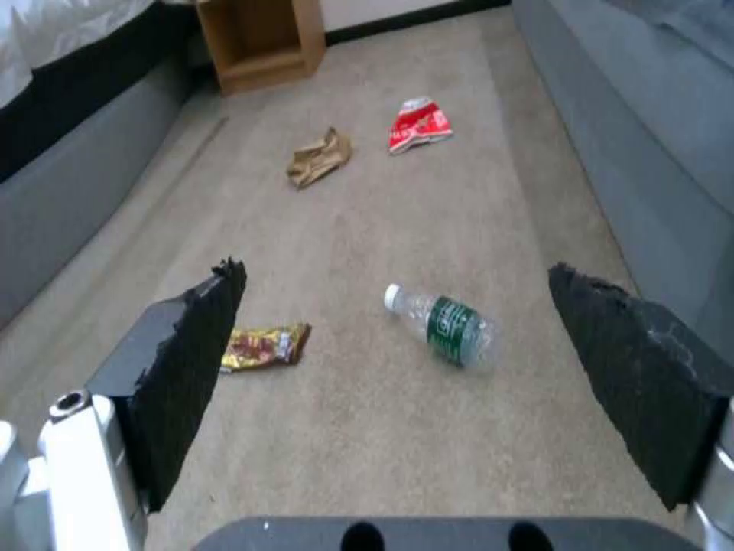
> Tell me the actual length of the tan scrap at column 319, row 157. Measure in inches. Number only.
7.1
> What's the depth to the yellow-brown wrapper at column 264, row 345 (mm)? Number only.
625
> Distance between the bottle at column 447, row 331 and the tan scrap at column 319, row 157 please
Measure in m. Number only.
0.579
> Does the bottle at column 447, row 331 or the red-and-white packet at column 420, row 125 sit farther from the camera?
red-and-white packet
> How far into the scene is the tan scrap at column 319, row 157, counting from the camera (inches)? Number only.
37.6
